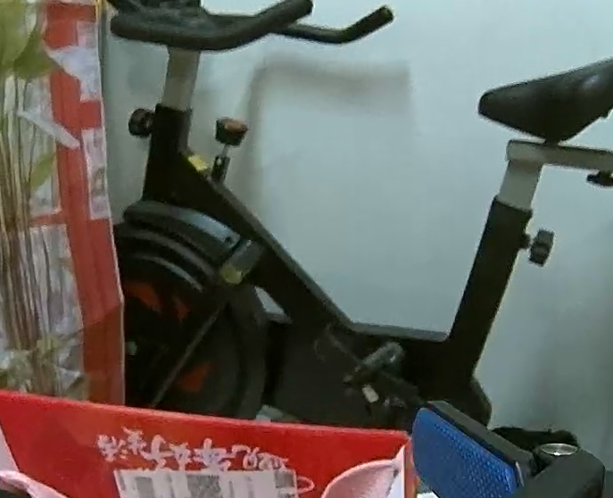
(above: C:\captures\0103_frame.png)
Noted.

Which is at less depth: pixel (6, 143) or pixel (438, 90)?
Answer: Pixel (6, 143).
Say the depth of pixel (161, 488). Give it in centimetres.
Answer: Somewhere near 44.0 cm.
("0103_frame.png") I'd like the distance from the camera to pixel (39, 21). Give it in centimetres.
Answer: I'd estimate 87.2 cm.
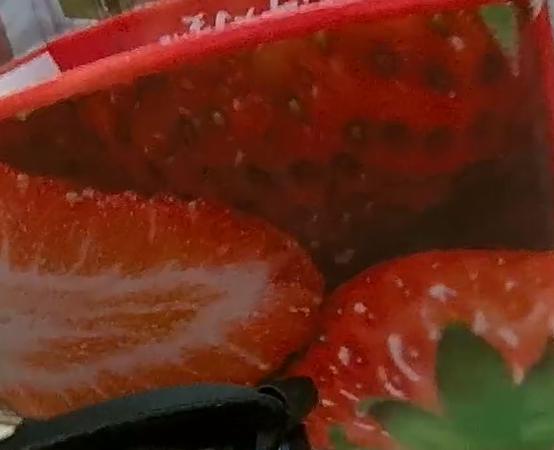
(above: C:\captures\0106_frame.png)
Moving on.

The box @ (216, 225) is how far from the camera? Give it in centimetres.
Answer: Roughly 15.5 cm from the viewpoint.
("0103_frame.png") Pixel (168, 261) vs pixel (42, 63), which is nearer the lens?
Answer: The closer one is pixel (42, 63).
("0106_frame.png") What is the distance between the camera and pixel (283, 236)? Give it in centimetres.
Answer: About 15.0 cm.
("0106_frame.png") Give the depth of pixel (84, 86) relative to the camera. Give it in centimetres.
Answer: I'd say 14.6 cm.
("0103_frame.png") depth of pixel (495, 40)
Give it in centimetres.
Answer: Estimated at 115.3 cm.
